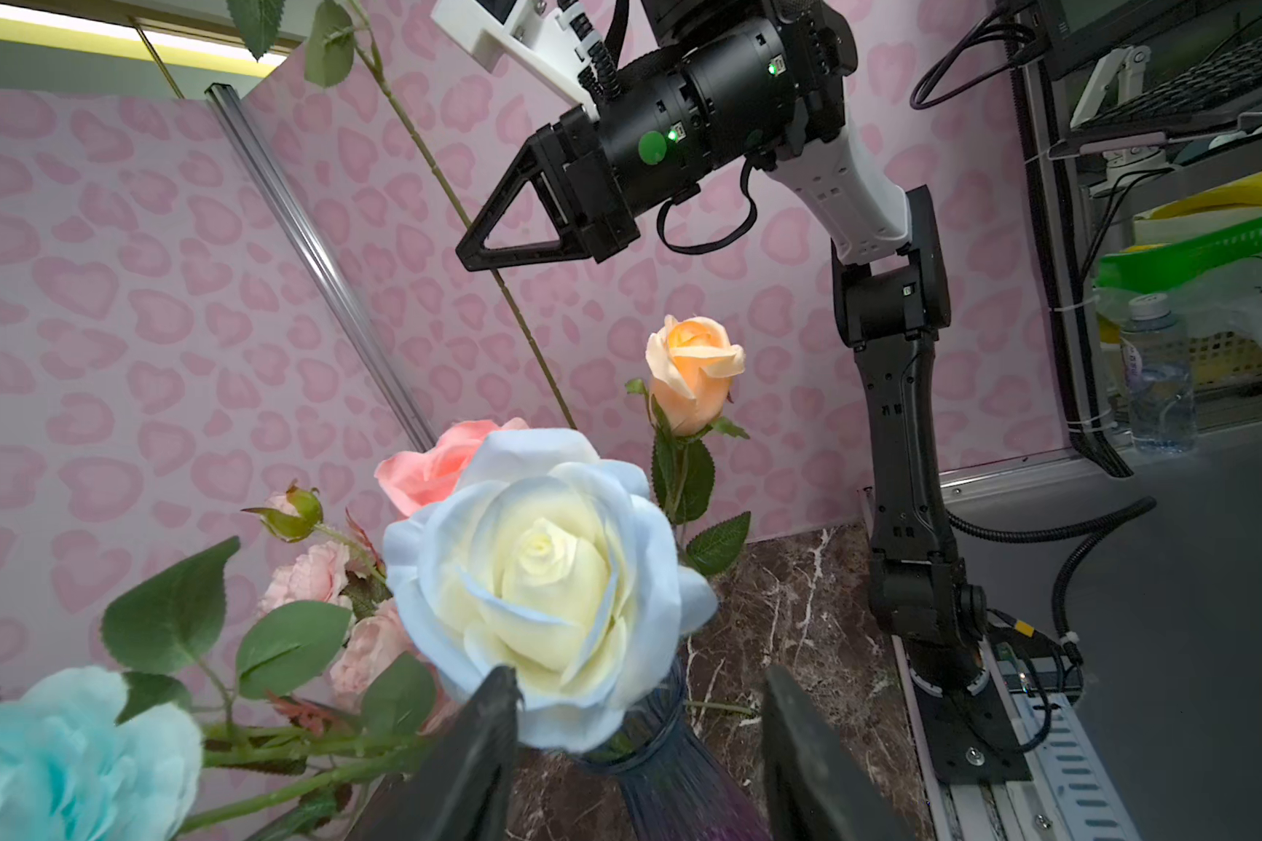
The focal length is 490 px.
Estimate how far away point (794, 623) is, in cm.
62.6
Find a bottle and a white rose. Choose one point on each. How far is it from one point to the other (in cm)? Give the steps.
Bottle: at (1156, 331), depth ≈ 55.7 cm
White rose: at (539, 580), depth ≈ 12.3 cm
Gap in the image plane ≈ 62.9 cm
Depth gap = 55.7 - 12.3 = 43.4 cm
Total distance = √(gap in the image plane² + depth gap²) = √(62.9² + 43.4²) = 76.4 cm
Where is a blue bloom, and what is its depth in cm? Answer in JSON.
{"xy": [68, 780], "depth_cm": 11.0}
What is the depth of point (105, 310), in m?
0.609
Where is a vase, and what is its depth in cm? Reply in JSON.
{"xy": [689, 807], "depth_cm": 36.2}
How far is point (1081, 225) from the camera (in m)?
0.538
